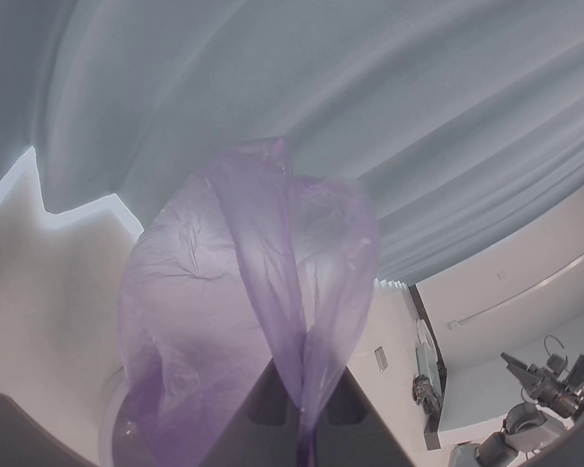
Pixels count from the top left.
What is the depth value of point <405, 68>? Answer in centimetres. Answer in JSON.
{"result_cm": 26}
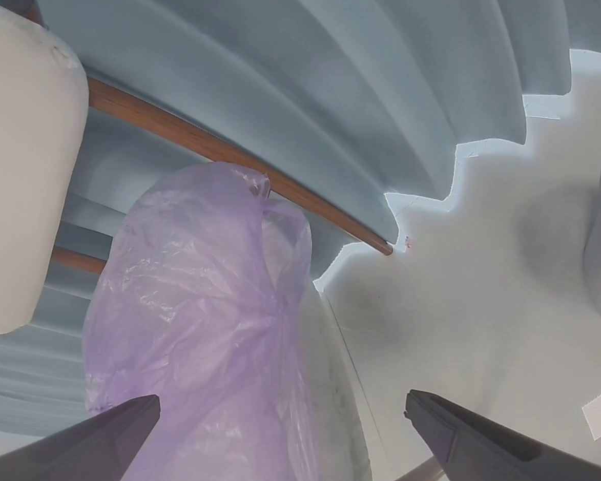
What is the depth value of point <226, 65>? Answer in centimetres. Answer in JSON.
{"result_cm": 32}
